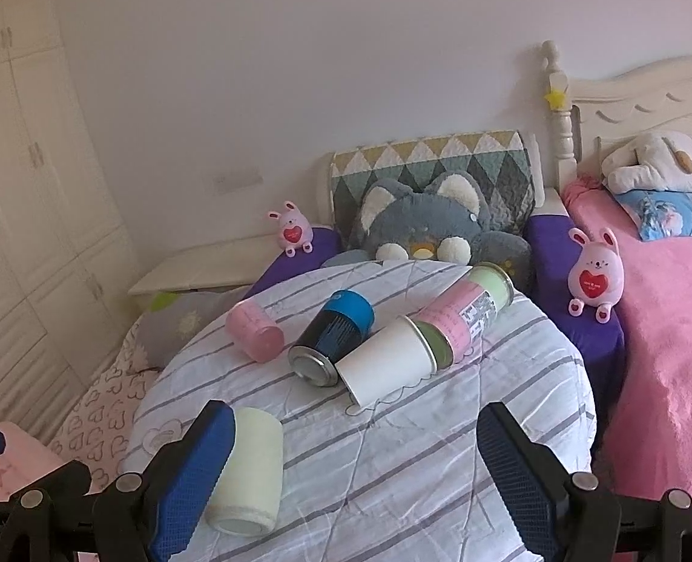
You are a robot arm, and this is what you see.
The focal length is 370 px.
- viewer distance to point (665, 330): 49.8cm
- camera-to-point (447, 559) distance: 21.2cm
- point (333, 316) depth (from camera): 43.9cm
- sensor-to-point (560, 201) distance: 105.1cm
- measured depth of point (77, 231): 169.3cm
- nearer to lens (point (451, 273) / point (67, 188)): Point (451, 273)
